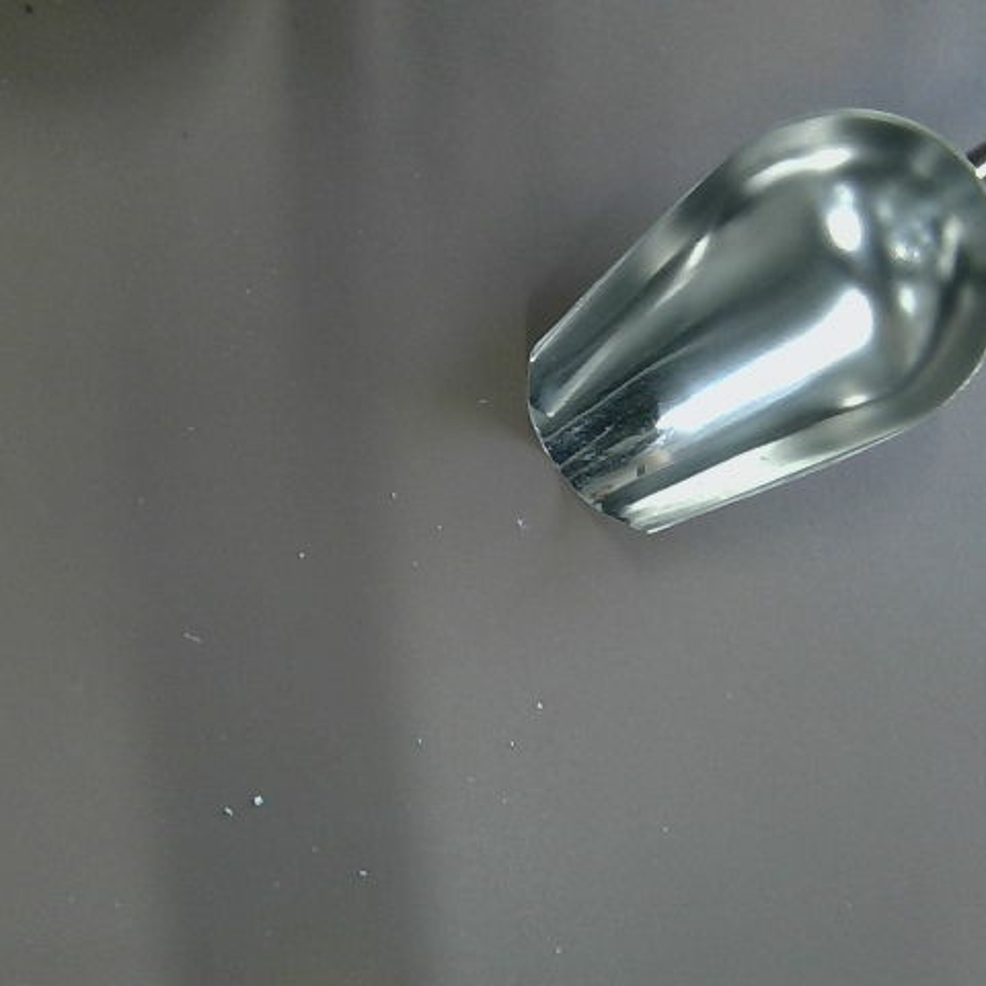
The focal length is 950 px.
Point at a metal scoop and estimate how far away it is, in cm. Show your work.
Pixel: (777, 378)
Edge pixels: (789, 124), (946, 399)
Apparent size = sqrt((946 - 789)^2 + (399 - 124)^2) = 317 px
True size ≈ 9.4 cm
Distance from the camera = focal length * true size / apparent size = 950 * 9.4 / 317 = 28.2 cm
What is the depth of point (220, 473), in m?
0.320
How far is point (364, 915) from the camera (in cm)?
33.0
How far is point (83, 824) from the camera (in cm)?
32.8
